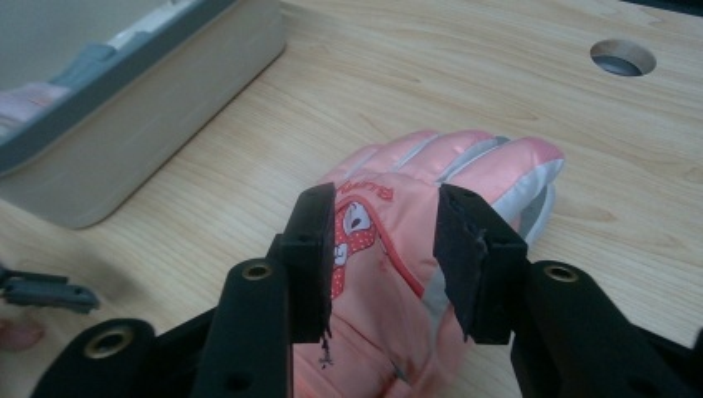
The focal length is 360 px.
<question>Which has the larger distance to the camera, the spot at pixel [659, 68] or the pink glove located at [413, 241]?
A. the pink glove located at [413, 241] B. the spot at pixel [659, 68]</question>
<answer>B. the spot at pixel [659, 68]</answer>
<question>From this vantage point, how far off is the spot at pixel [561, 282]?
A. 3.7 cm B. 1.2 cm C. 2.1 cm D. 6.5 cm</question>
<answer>D. 6.5 cm</answer>
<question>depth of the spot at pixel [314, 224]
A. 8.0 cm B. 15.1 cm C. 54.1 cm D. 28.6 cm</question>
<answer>A. 8.0 cm</answer>
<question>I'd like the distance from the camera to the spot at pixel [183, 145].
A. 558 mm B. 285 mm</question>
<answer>B. 285 mm</answer>
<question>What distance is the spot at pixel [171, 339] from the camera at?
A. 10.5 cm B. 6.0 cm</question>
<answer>B. 6.0 cm</answer>
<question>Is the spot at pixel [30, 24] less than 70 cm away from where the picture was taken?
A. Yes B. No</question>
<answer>A. Yes</answer>
